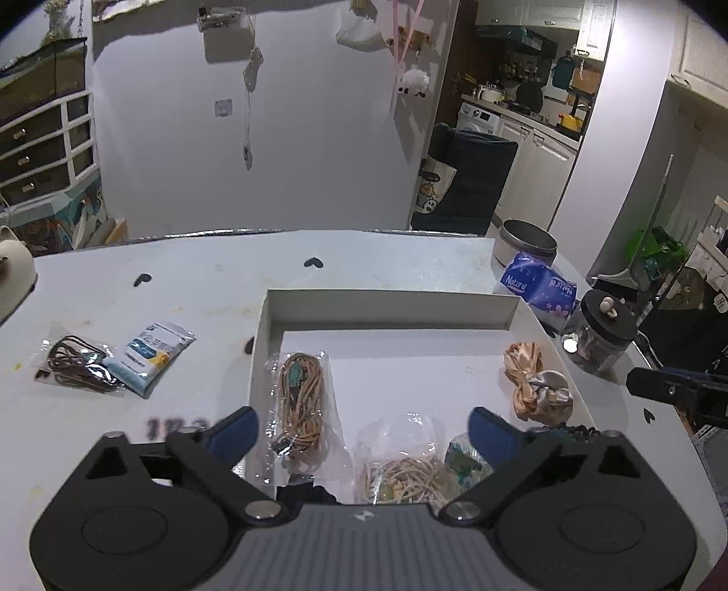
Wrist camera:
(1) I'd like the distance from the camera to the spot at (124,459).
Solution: Approximately 70 mm
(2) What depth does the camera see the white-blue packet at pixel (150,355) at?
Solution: Approximately 319 mm
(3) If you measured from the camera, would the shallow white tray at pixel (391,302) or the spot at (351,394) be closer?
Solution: The spot at (351,394)
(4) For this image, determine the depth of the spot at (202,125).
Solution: Approximately 844 mm
